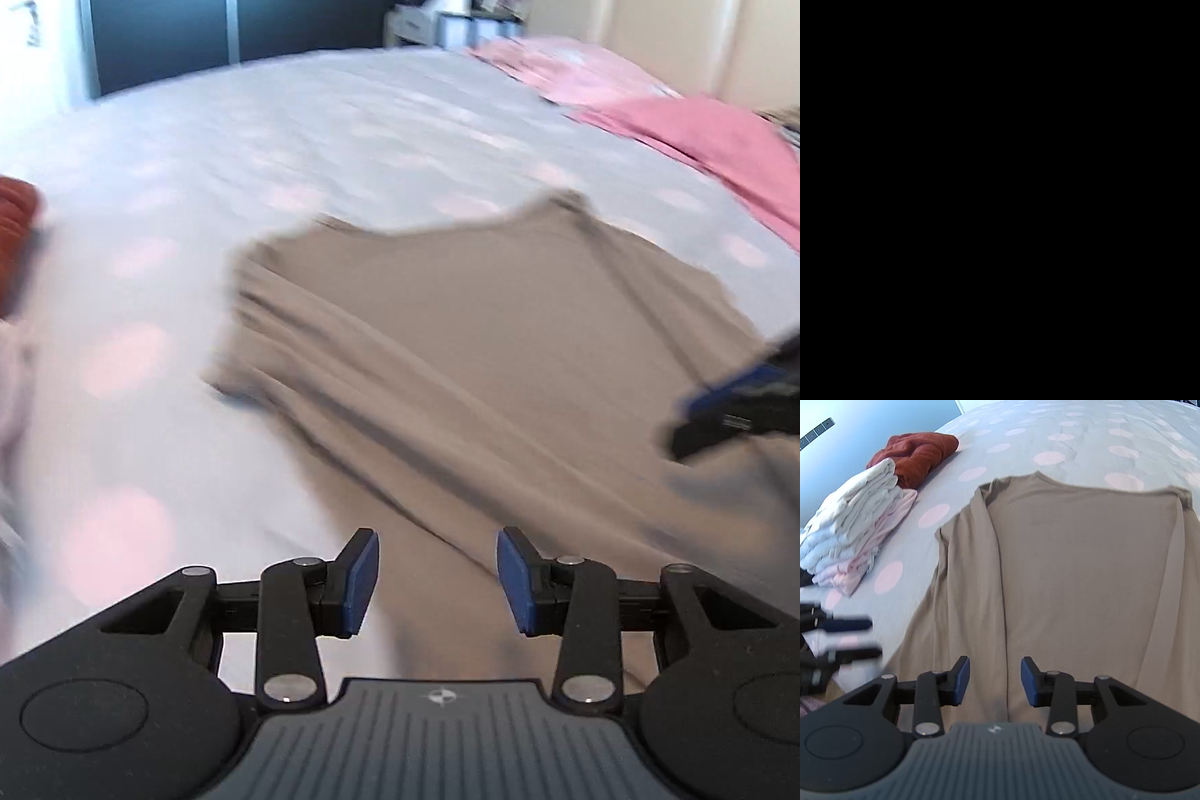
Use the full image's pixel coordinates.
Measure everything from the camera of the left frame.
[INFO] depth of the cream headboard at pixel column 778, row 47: 0.647 m
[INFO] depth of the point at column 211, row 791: 0.041 m
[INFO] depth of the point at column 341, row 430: 0.283 m
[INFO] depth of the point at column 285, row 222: 0.456 m
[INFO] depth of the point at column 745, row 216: 0.546 m
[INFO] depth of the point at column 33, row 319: 0.357 m
